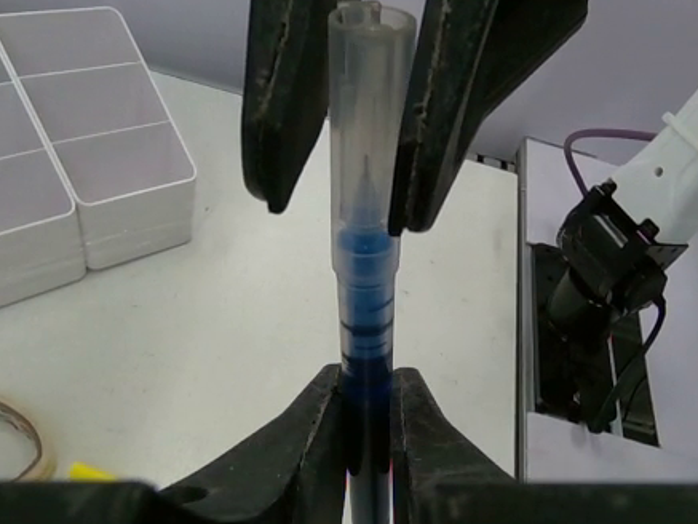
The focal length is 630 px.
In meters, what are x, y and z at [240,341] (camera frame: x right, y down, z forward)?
(-0.084, 0.062, 0.495)

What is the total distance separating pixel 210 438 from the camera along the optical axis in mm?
433

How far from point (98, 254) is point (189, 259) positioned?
0.238 feet

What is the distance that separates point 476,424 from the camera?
0.480m

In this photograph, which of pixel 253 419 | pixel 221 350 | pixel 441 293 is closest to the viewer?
pixel 253 419

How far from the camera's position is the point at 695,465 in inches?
19.33

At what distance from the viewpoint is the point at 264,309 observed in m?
0.520

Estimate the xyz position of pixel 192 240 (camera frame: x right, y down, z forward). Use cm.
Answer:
(-13.5, -1.8, 56.0)

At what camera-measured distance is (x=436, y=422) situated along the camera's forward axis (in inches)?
4.07

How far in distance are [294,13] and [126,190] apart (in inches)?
18.91

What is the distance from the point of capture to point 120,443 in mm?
420

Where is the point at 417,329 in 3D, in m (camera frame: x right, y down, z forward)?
(0.060, 0.059, 0.536)

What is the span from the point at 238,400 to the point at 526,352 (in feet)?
0.811

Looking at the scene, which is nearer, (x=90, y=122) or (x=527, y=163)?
(x=90, y=122)

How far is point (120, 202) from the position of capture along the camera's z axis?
47.8 centimetres

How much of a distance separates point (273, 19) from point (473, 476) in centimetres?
6.0

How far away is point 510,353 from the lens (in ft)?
1.760

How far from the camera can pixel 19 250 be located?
0.451 meters

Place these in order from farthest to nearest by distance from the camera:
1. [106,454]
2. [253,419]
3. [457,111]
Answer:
[253,419] → [106,454] → [457,111]

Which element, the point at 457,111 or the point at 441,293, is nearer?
the point at 457,111

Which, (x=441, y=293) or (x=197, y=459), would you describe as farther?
(x=441, y=293)

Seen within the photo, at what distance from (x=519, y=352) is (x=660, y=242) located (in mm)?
157

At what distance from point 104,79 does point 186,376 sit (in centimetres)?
24.2
